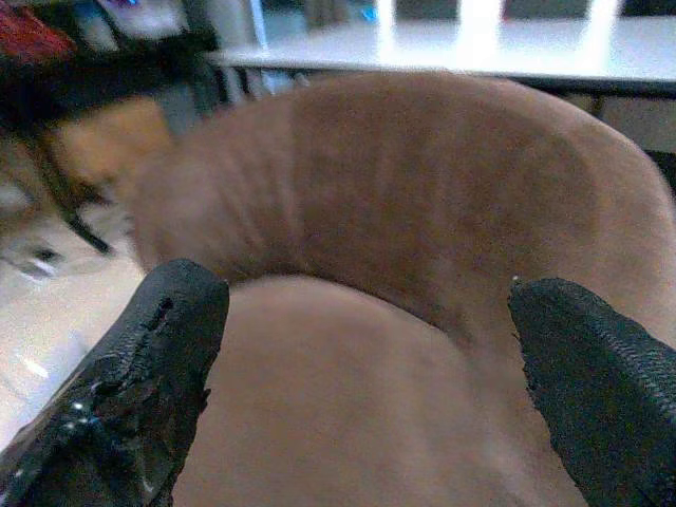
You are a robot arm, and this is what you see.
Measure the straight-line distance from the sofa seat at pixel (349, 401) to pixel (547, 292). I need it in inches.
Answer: About 20.1 in.
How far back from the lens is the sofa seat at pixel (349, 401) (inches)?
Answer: About 22.1 in.
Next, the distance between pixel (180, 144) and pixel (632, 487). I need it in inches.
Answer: About 31.9 in.
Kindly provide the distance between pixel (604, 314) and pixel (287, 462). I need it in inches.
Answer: About 19.5 in.
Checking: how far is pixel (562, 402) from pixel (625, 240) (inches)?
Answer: About 15.6 in.
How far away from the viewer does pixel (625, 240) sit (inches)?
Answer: About 15.9 in.
